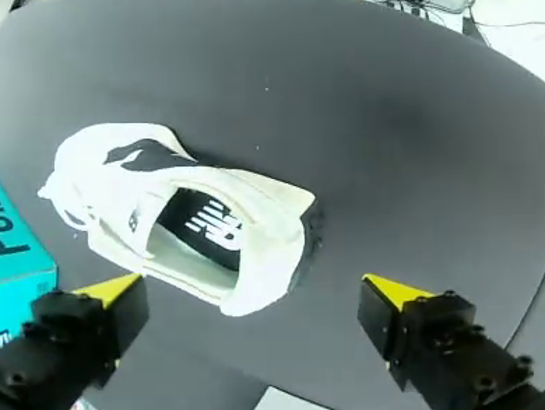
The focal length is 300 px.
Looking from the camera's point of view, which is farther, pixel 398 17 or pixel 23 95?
pixel 23 95

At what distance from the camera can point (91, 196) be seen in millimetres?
201

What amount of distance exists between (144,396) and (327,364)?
0.890 feet

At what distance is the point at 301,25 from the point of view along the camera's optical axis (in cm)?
23.2

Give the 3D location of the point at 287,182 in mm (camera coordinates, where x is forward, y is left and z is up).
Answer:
(247, -12, 19)

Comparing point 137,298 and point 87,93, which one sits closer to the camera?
point 137,298

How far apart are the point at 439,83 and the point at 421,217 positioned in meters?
0.113

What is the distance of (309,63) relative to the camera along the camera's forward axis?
233 millimetres

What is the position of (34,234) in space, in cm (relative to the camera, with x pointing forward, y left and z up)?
(37.2, 39.3, -6.1)

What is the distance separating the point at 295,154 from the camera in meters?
0.244

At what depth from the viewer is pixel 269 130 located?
9.77 inches

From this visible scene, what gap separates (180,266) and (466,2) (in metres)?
1.037

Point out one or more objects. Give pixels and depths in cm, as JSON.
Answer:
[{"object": "dark insole", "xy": [201, 232], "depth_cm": 22.9}]

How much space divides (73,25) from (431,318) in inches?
21.10

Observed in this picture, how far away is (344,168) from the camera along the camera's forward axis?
0.765 feet

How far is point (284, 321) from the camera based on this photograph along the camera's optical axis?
0.844 ft

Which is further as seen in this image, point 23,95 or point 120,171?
point 23,95

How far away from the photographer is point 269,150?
9.82 inches
